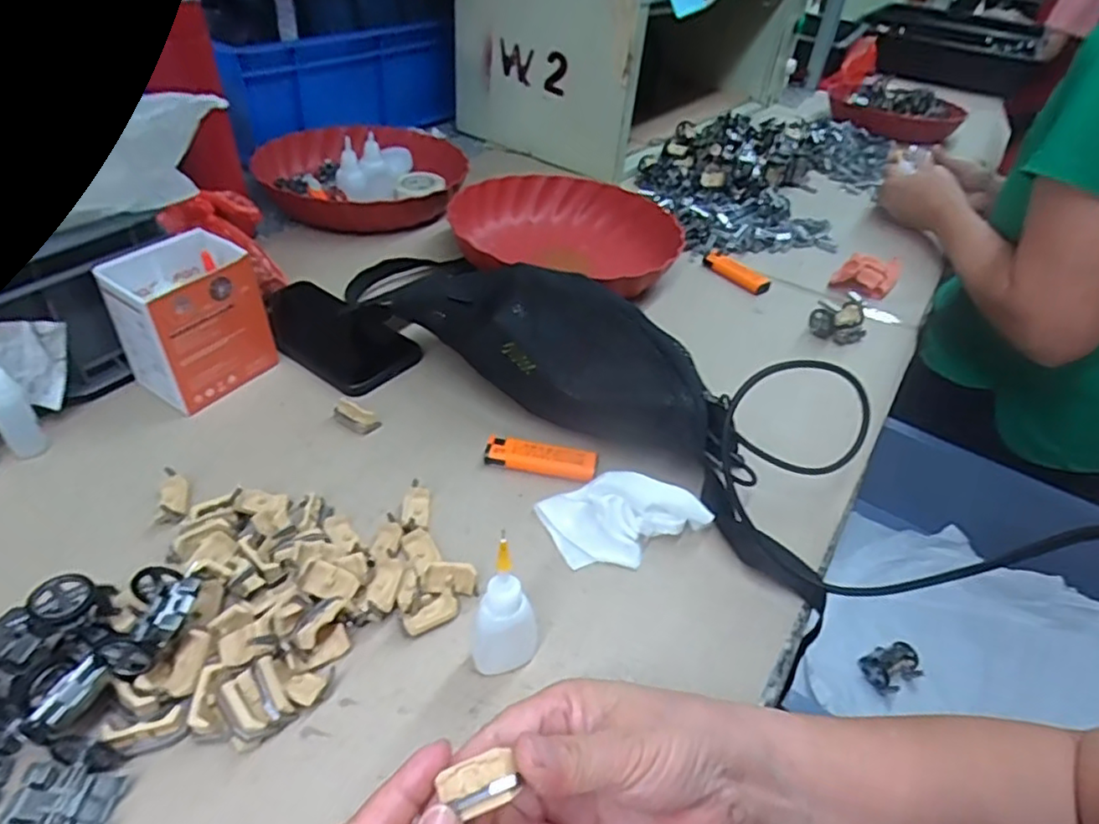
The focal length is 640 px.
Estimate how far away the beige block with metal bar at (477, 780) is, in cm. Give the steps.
Edge pixels: (438, 801), (516, 769)
Actual span ≈ 3.1 cm
Span in pixels = √((516 − 438)² + (801 − 769)²) = 84 px
Depth = focal length × actual span ÷ span in pixels = 640 × 3.1 ÷ 84 = 23.6 cm
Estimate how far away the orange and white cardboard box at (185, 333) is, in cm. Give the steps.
Edge pixels: (161, 241), (222, 398)
Actual span ≈ 12.9 cm
Span in pixels = √((222 − 161)² + (398 − 241)²) = 168 px
Depth = focal length × actual span ÷ span in pixels = 640 × 12.9 ÷ 168 = 49.1 cm
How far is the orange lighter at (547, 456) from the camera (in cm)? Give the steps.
Edge pixels: (485, 450), (596, 468)
Actual span ≈ 8.1 cm
Span in pixels = √((596 − 485)² + (468 − 450)²) = 112 px
Depth = focal length × actual span ÷ span in pixels = 640 × 8.1 ÷ 112 = 46.3 cm
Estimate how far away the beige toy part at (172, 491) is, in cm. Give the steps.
Edge pixels: (172, 468), (166, 521)
Actual span ≈ 3.5 cm
Span in pixels = √((172 − 166)² + (521 − 468)²) = 53 px
Depth = focal length × actual span ÷ span in pixels = 640 × 3.5 ÷ 53 = 42.3 cm
